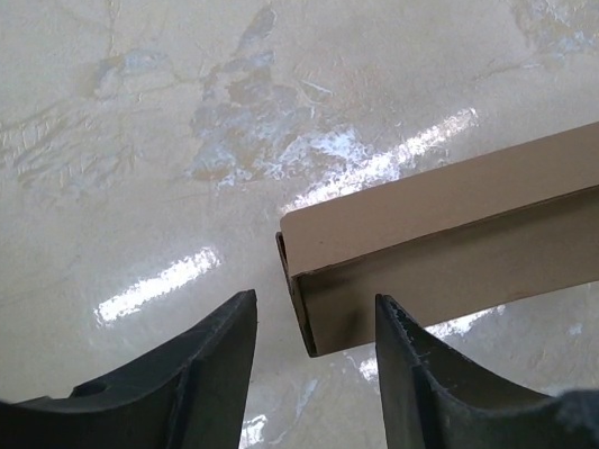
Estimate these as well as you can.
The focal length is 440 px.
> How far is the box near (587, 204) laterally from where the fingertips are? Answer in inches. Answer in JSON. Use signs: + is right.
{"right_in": 3.8}
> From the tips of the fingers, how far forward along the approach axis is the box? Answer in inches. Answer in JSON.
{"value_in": 1.2}
